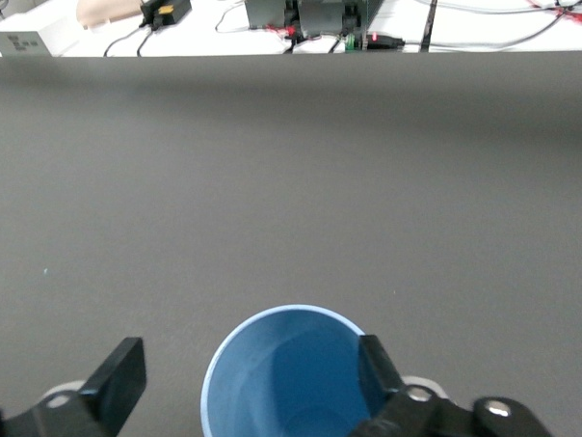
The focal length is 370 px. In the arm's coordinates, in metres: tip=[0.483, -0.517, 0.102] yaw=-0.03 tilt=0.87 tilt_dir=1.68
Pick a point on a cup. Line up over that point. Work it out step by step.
Cup: pixel (289, 380)
Where the gripper would land: (283, 417)
Error right in the image ≈ 0.008 m
Error up in the image ≈ 0.012 m
Image right, in the arm's axes = (cos(yaw), sin(yaw)) = (cos(-0.03), sin(-0.03)) = (1.000, -0.030)
Image up, in the arm's axes = (-sin(yaw), cos(yaw)) = (0.030, 1.000)
Move = error right * image right + error up * image up = 0.008 * (1.000, -0.030) + 0.012 * (0.030, 1.000) = (0.008, 0.012) m
New position = tip + move = (0.483, -0.517) + (0.008, 0.012) = (0.491, -0.505) m
Distance to move = sqrt(0.008^2 + 0.012^2) = 0.014 m
Lined up before moving (within 0.02 m)? 0.014 < 0.02, so yes
